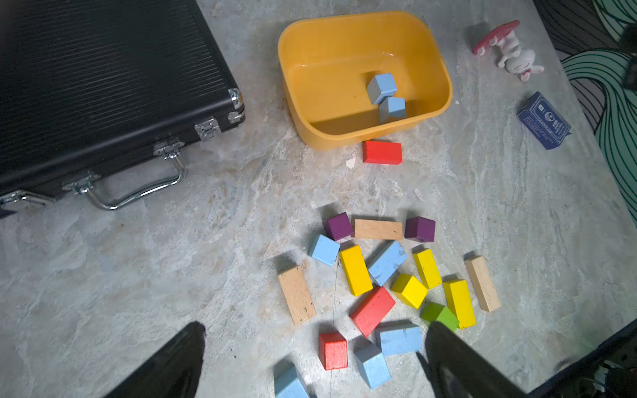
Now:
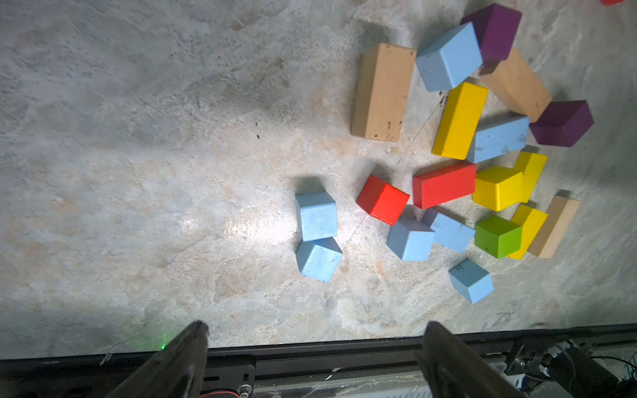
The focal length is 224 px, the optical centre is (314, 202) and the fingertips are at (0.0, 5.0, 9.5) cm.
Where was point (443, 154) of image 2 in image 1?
[356, 294]
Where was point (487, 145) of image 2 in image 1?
[381, 271]
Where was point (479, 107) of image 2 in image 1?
[361, 256]
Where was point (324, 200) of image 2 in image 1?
[290, 378]
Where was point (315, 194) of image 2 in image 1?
[284, 375]
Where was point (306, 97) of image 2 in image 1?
[255, 315]
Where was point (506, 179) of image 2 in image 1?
[406, 285]
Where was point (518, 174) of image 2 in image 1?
[412, 276]
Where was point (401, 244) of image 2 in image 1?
[365, 375]
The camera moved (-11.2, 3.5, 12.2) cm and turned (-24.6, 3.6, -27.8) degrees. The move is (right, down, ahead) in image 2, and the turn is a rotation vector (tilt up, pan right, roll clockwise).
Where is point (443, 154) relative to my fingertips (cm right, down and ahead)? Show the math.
Same point in image 1: (356, 294)
Lens distortion: small
Without the rotation = (356, 294) rotated by (24.6, -3.6, 27.8) degrees = (317, 201)
Shift in x = 317 - 443 = -126 px
Pixels from centre = 317 - 314 = 3 px
Depth = (focal length * move right - pixels from centre * move ahead) / shift = (224 * (-11.2) - 3 * 12.2) / (-126) = (-2508.8 - 36.6) / (-126) = -2545.4 / (-126) = 20.2 cm
Right of the camera ~ 11.7 cm
Down from the camera ~ -4.1 cm
From the fingertips = (right, down, depth) - fingertips = (11.7, -4.1, 20.2) - (0.0, 5.0, 9.5) = (11.7, -9.1, 10.7) cm
Between the fingers? no
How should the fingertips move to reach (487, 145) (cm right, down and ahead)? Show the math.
Same point in image 1: (381, 271)
Lens distortion: small
Without the rotation = (381, 271) rotated by (24.6, -3.6, 27.8) degrees = (348, 194)
Shift in x = 348 - 487 = -139 px
Pixels from centre = 348 - 314 = 34 px
Depth = (focal length * move right - pixels from centre * move ahead) / shift = (224 * (-11.2) - 34 * 12.2) / (-139) = (-2508.8 - 414.8) / (-139) = -2923.6 / (-139) = 21.0 cm
Right of the camera ~ 16.3 cm
Down from the camera ~ -5.1 cm
From the fingertips = (right, down, depth) - fingertips = (16.3, -5.1, 21.0) - (0.0, 5.0, 9.5) = (16.3, -10.1, 11.5) cm
Between the fingers? no
